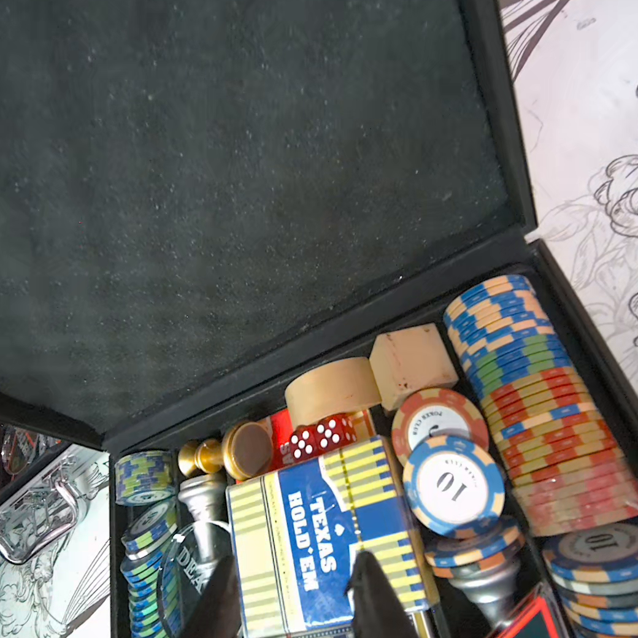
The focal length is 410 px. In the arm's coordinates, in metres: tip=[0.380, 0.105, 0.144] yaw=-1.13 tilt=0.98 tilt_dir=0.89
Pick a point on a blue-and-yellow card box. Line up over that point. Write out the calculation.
Blue-and-yellow card box: pixel (315, 541)
Where the gripper would land: (419, 554)
Error right in the picture ≈ -0.047 m
Error up in the picture ≈ 0.002 m
Picture right, in the arm's axes = (cos(yaw), sin(yaw)) = (cos(-1.13), sin(-1.13)) = (0.427, -0.904)
Picture up, in the arm's axes = (-sin(yaw), cos(yaw)) = (0.904, 0.427)
Move = error right * picture right + error up * picture up = -0.047 * (0.427, -0.904) + 0.002 * (0.904, 0.427) = (-0.018, 0.043) m
Goal = tip + move = (0.380, 0.105) + (-0.018, 0.043) = (0.362, 0.148) m
Length of the move = sqrt((-0.018)^2 + 0.043^2) = 0.047 m
Lined up already (within 0.02 m)? 0.047 >= 0.02, so no
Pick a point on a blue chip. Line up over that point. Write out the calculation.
Blue chip: pixel (451, 486)
Where the gripper would land: (419, 554)
Error right in the picture ≈ 0.015 m
Error up in the picture ≈ 0.024 m
Picture right, in the arm's axes = (cos(yaw), sin(yaw)) = (cos(-1.13), sin(-1.13)) = (0.427, -0.904)
Picture up, in the arm's axes = (-sin(yaw), cos(yaw)) = (0.904, 0.427)
Move = error right * picture right + error up * picture up = 0.015 * (0.427, -0.904) + 0.024 * (0.904, 0.427) = (0.028, -0.003) m
Goal = tip + move = (0.380, 0.105) + (0.028, -0.003) = (0.408, 0.102) m
Length of the move = sqrt(0.028^2 + (-0.003)^2) = 0.028 m
Lined up already (within 0.02 m)? 0.028 >= 0.02, so no
